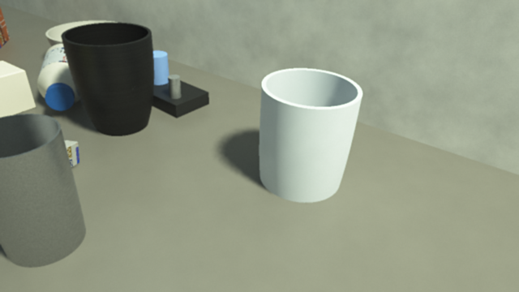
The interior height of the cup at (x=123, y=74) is 4.1 inches.
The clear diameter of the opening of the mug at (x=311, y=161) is 3.1 inches.
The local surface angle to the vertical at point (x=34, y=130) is 0 degrees.
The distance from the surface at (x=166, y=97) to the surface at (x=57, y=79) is 4.9 inches.
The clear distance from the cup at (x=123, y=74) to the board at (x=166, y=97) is 0.7 inches.
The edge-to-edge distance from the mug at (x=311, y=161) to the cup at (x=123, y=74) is 5.4 inches.
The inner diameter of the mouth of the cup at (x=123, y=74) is 3.2 inches.
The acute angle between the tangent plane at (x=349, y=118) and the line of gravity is 1 degree.
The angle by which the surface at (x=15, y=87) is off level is 90 degrees.
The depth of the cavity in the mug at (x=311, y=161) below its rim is 3.6 inches.
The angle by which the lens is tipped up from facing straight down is 58 degrees.
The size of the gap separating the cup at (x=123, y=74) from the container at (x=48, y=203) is 4.4 inches.
